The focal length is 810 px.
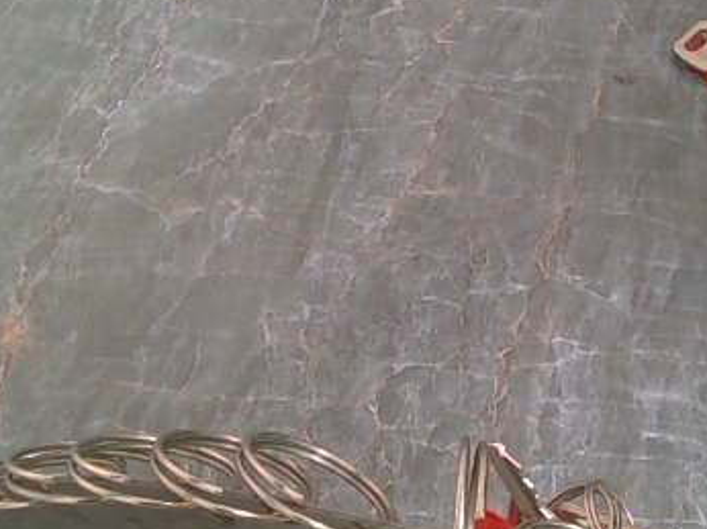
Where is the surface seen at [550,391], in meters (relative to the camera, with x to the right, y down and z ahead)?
(0.061, 0.039, 0.244)

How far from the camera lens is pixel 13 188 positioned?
1.020 feet

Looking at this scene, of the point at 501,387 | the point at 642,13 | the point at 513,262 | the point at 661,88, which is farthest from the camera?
the point at 642,13

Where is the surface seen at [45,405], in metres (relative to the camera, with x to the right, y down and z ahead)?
(-0.096, 0.045, 0.262)

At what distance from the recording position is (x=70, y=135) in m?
0.32

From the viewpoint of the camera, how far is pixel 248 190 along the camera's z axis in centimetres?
29.8

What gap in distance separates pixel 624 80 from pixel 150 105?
0.605ft

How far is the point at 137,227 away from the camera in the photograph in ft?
0.97

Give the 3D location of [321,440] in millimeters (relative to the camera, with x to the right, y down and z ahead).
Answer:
(-9, 54, 245)

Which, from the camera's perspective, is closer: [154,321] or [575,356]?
[575,356]

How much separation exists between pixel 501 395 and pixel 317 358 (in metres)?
0.06

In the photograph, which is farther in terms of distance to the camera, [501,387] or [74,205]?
[74,205]

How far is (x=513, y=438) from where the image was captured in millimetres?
237

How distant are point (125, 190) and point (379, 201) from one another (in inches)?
3.65

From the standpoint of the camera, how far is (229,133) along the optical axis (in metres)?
0.31

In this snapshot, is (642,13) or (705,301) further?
(642,13)

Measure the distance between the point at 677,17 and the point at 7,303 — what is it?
27.7cm

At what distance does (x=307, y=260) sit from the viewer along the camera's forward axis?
0.28m

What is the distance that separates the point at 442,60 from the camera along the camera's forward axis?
1.060 feet

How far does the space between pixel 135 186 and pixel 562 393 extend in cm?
17.0

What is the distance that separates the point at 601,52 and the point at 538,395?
151 mm

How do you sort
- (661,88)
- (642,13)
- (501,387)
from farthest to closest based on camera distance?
1. (642,13)
2. (661,88)
3. (501,387)

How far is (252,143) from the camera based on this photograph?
310 mm
